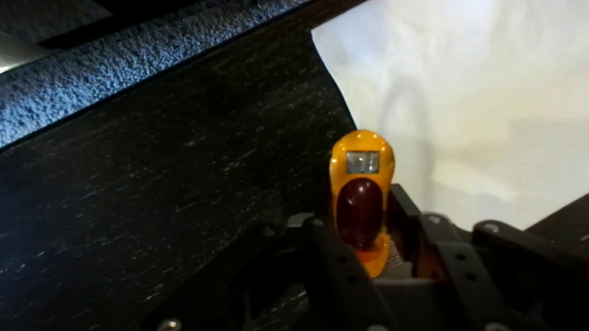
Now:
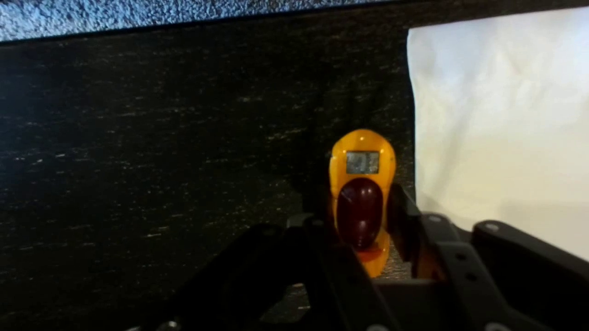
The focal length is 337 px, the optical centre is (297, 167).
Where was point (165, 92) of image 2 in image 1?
[116, 163]
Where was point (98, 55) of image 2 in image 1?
[43, 152]
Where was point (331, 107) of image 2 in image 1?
[270, 122]
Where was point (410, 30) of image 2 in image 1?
[313, 31]
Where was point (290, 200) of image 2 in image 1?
[265, 218]
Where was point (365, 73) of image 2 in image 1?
[288, 81]
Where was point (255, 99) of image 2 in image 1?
[200, 140]
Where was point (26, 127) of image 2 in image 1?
[0, 240]
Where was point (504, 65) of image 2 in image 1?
[406, 31]
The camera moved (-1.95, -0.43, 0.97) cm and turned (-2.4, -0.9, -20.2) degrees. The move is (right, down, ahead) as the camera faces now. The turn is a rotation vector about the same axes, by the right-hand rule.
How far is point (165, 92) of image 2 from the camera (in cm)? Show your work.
Same point in image 1: (116, 163)
Lens distortion: small
Without the rotation = (116, 163) rotated by (2.4, 0.9, 20.2) degrees = (137, 88)
Disparity in x = 137 − 165 = -28 px
Pixels from centre = 137 − 297 = -160 px
Depth = (focal length × move right − pixels from centre × move ahead) / disparity = (337 × (-1.95) − (-160) × 0.97) / (-28) = (-657.15 − (-155.2)) / (-28) = -501.95 / (-28) = 17.9 cm
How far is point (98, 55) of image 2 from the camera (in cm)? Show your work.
Same point in image 1: (43, 152)
Lens distortion: small
Without the rotation = (43, 152) rotated by (2.4, 0.9, 20.2) degrees = (72, 53)
Disparity in x = 72 − 98 = -26 px
Pixels from centre = 72 − 297 = -225 px
Depth = (focal length × move right − pixels from centre × move ahead) / disparity = (337 × (-1.95) − (-225) × 0.97) / (-26) = (-657.15 − (-218.25)) / (-26) = -438.9 / (-26) = 16.9 cm
